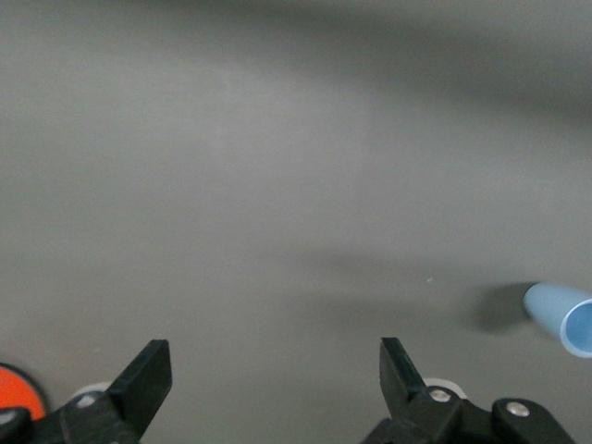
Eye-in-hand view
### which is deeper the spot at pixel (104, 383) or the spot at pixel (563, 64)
the spot at pixel (104, 383)

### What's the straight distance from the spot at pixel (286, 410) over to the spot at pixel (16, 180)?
about 0.560 m

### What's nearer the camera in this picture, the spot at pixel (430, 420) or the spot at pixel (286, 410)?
the spot at pixel (430, 420)

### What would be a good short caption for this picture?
A robot gripper's black fingers over a nearly empty grey surface, with a light blue cup-like object off to the right.

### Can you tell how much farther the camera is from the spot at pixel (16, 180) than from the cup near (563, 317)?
about 0.076 m

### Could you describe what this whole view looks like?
A mostly bare, smooth grey surface fills the view, with soft shadows across it. Two black gripper fingers reach in from the bottom edge, with part of a round orange-red object at the lower left. A light blue, hollow, cup-like object lies on its side at the right edge.

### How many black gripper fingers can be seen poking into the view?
Two fingers

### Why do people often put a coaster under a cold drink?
It catches the water that condenses on the outside of the glass, so the table doesn't get marked.

